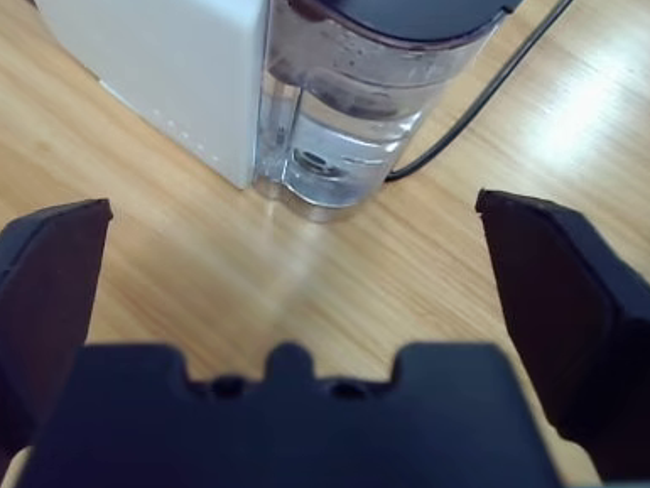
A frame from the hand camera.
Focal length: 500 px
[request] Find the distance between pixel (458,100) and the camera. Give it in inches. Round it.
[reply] 14 in
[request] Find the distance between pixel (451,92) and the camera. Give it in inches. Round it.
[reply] 15 in
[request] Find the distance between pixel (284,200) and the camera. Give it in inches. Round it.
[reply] 12 in
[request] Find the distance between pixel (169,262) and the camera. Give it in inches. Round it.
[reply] 11 in
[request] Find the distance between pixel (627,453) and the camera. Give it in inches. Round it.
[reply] 3 in
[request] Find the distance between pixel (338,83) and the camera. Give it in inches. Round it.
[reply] 7 in
